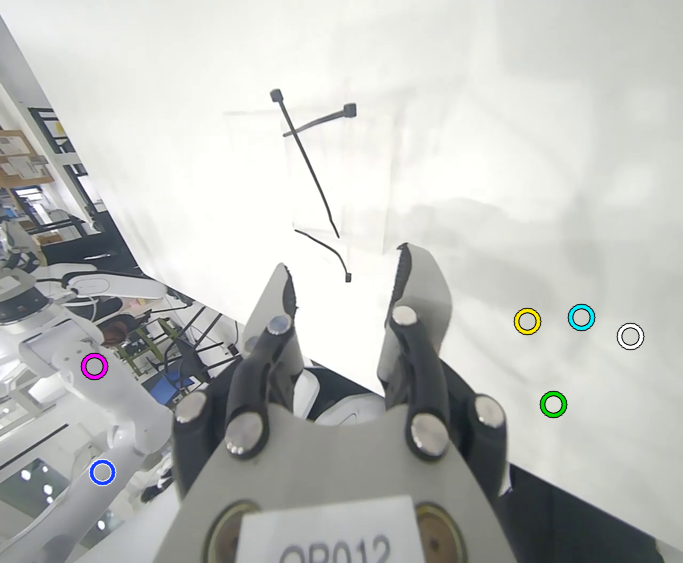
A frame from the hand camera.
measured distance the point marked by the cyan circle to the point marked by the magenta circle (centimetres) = 74.0
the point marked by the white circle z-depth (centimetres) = 11.2
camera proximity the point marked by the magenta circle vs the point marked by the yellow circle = point marked by the yellow circle
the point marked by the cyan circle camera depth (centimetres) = 12.0
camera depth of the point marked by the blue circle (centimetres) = 50.5
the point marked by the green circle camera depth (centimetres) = 14.7
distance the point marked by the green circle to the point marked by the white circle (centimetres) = 6.3
